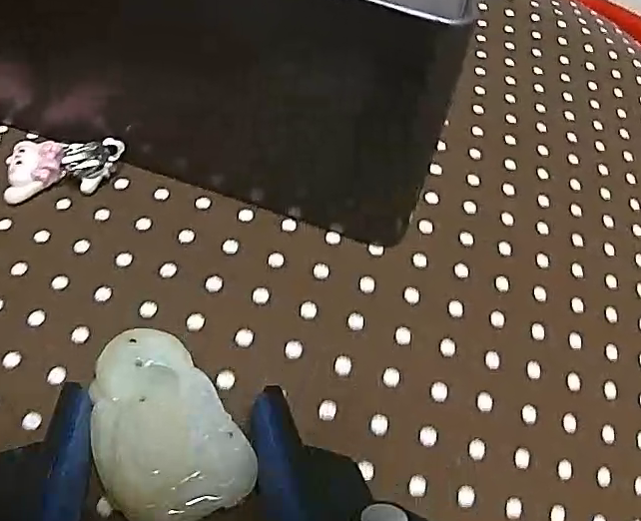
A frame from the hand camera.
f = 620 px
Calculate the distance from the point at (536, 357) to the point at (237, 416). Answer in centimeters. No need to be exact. 8 centimeters.
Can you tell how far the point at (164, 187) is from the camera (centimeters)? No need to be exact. 16 centimeters.
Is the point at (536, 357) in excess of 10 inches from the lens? Nope.
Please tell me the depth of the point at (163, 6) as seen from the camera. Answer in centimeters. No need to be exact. 12 centimeters.
